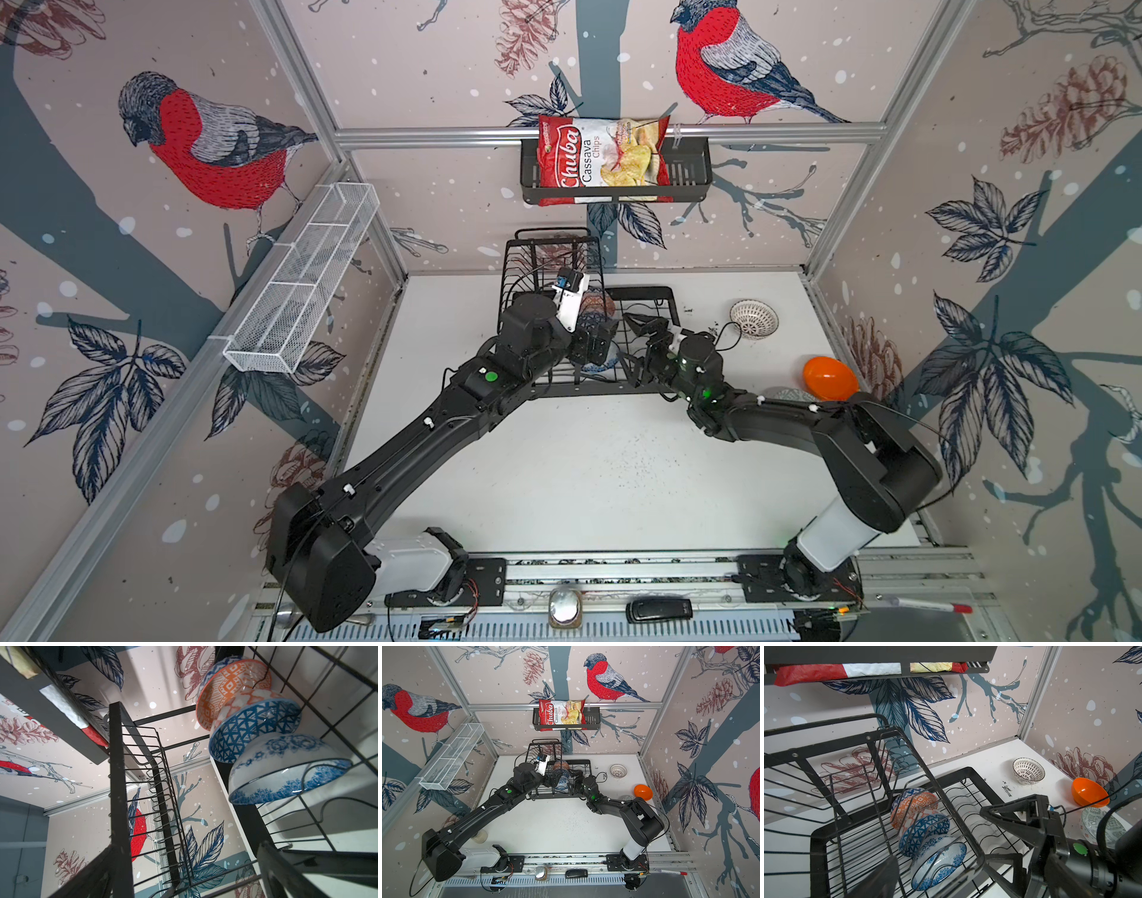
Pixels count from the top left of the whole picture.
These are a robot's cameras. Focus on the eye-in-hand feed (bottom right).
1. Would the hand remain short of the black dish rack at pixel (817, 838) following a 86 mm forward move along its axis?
Yes
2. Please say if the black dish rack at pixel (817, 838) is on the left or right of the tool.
left
